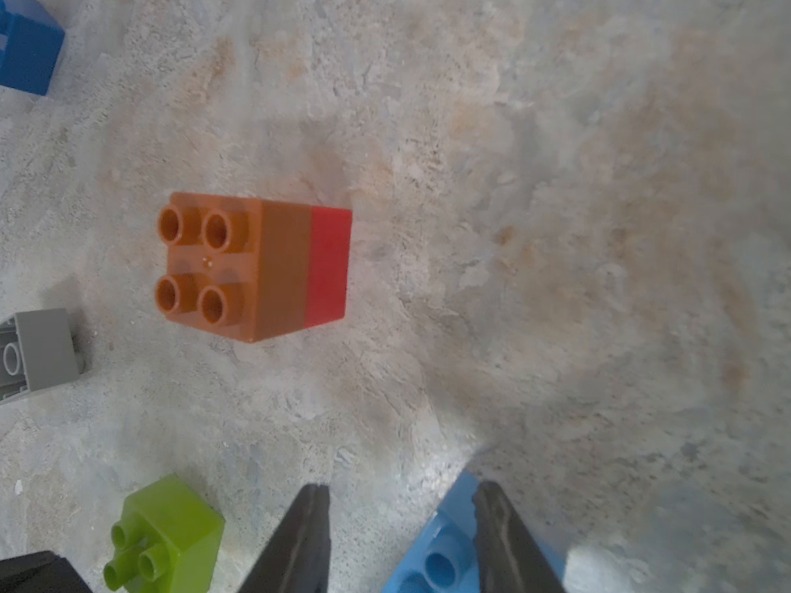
- How far above or below the gripper's pointing line is the long light blue brick at (434, 569) in the wrist camera image, in cm? Round it.
- Down: 2 centimetres
- Could you estimate how far the long light blue brick at (434, 569) is from the camera, in cm? Round it.
- 10 centimetres
